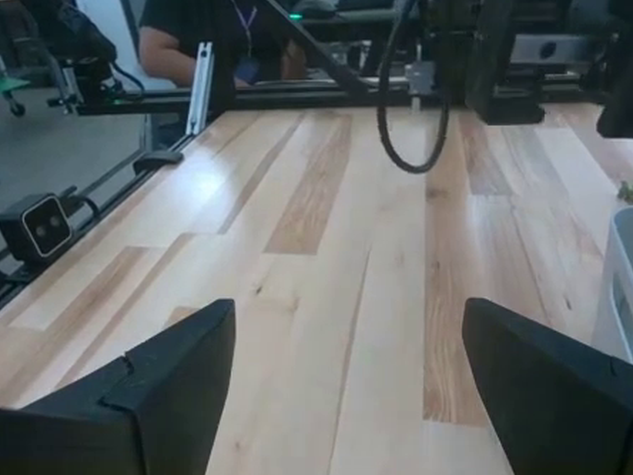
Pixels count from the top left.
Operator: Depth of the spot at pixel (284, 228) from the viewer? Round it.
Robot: 43 centimeters.
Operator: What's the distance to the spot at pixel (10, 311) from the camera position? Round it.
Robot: 35 centimeters.
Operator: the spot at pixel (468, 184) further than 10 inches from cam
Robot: Yes.
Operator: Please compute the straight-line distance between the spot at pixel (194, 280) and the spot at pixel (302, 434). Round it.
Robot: 17 centimeters.
